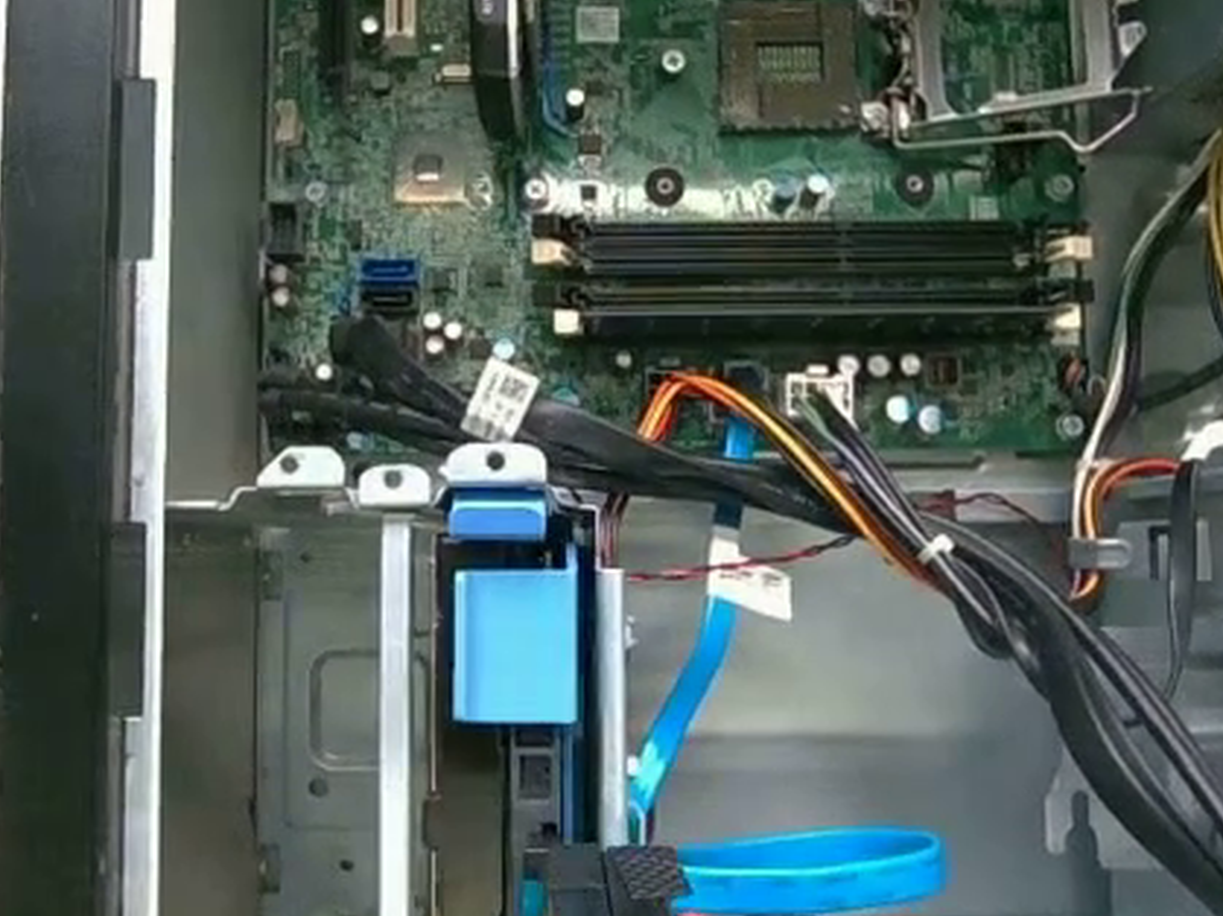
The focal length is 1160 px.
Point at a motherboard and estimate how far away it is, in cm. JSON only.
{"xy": [690, 53], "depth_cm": 35.1}
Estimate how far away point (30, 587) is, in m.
0.185
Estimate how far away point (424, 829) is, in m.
0.203
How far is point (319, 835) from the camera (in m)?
0.349
